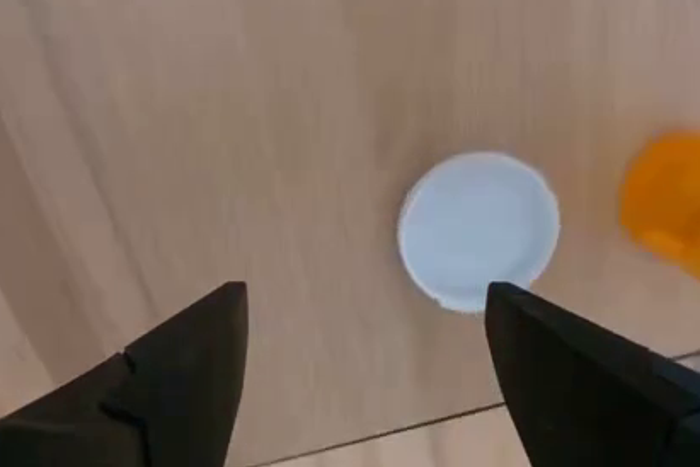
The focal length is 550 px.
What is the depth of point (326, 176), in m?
0.153
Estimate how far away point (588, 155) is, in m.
0.161
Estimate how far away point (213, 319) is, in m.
0.086
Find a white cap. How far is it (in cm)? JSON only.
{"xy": [479, 232], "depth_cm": 16.2}
